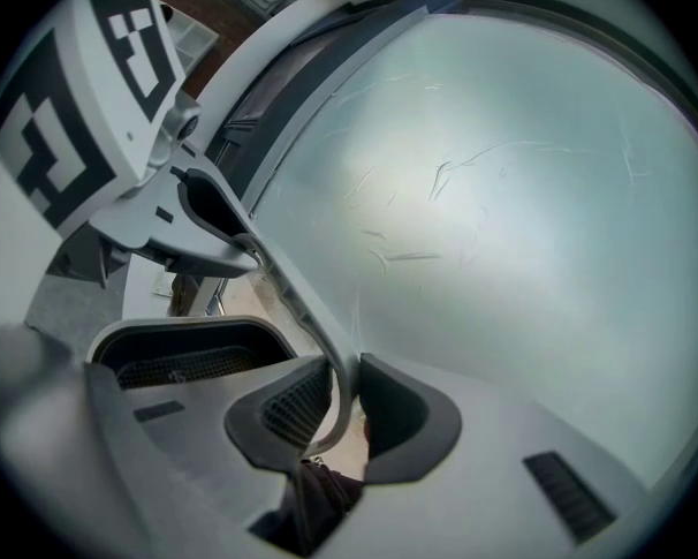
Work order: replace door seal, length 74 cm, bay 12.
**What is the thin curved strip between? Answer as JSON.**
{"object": "thin curved strip", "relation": "between", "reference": "the dark gripper fingertips"}

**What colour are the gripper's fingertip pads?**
The fingertip pads are black.

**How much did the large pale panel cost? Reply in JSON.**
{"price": null, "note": "can't tell from the photo"}

**Depth reading at the surface at (486, 357), in cm?**
19.8 centimetres

**Is the surface at (304, 302) further away from the camera than the surface at (394, 203)? Return a boolean.**
false

**Given 20 centimetres, is the surface at (202, 247) nearer the camera than that? Return a boolean.**
true

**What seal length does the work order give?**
The work order gives a seal length of 74 cm.

**The surface at (242, 380) or the strip at (283, 287), which one's closer?**
the surface at (242, 380)

